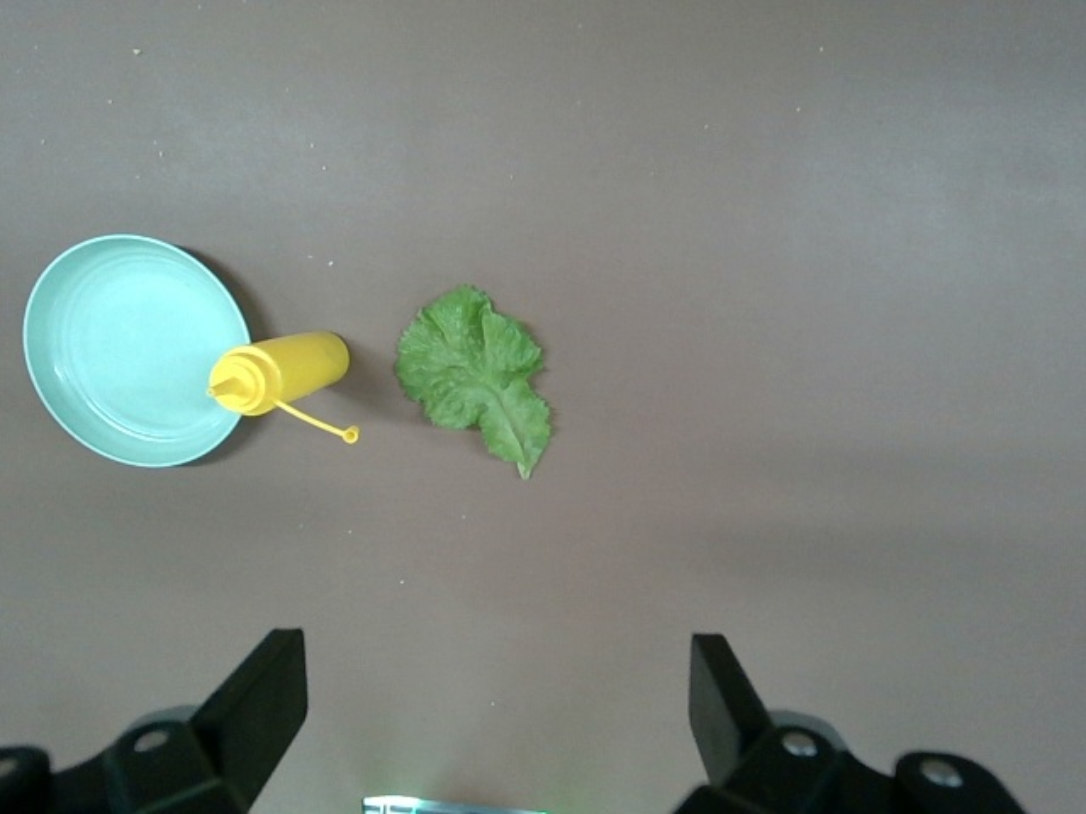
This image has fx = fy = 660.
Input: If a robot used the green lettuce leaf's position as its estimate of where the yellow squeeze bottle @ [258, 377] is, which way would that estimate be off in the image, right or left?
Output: right
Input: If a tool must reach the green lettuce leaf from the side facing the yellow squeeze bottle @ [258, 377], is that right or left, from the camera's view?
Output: left
